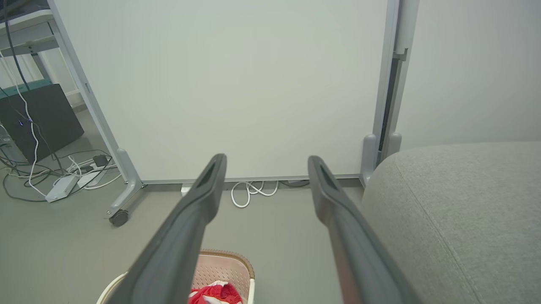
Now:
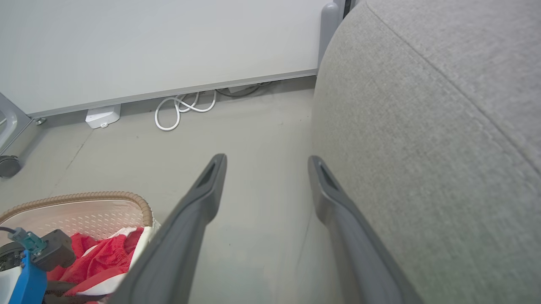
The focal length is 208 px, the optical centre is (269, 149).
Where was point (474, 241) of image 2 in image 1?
[437, 286]
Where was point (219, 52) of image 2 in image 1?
[288, 157]
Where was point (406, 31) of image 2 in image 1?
[414, 188]
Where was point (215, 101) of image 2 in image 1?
[277, 188]
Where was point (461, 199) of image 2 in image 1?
[433, 270]
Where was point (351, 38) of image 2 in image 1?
[386, 181]
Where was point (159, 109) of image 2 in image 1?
[233, 189]
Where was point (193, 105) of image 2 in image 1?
[260, 189]
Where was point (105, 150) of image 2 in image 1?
hidden
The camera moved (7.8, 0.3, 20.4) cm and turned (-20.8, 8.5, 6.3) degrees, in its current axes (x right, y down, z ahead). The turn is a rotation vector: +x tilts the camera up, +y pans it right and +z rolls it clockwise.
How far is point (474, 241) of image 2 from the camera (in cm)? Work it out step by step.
Match in image 1: (437, 286)
Lens distortion: too large to triangulate
Depth ≈ 8.2 cm
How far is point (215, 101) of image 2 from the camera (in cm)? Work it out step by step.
Match in image 1: (277, 188)
Lens distortion: small
Without the rotation = (277, 188) rotated by (20.8, -8.5, -6.3) degrees = (246, 112)
Shift in x = 246 − 215 = 31 px
Pixels from centre = 246 − 269 = -23 px
Depth = (focal length × move right − pixels from centre × move ahead) ÷ shift = (208 × 7.8 − (-23) × 20.4) ÷ 31 = (1622.4 − (-469.2)) ÷ 31 = 2091.6 ÷ 31 = 67.5 cm
